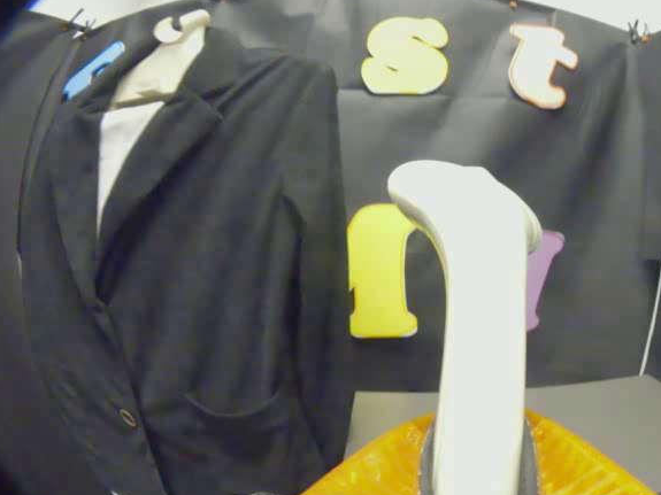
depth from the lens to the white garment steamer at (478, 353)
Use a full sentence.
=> Measured from the camera, the white garment steamer at (478, 353) is 117 mm away.
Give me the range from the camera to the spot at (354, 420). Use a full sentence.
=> The distance between the camera and the spot at (354, 420) comes out to 457 mm.
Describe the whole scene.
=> A dark jacket hangs on the left in front of a black backdrop decorated with colourful letter shapes. A white device with an angled head stands upright in the foreground, between orange gripper fingers. A grey surface is visible behind it at the lower right.
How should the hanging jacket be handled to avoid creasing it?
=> Gently, keeping the fabric smooth
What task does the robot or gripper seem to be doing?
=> It seems to be steaming a hanging jacket with a handheld garment steamer.
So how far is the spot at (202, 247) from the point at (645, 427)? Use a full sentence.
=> Taking depth into account, the spot at (202, 247) and the point at (645, 427) are 587 mm apart.
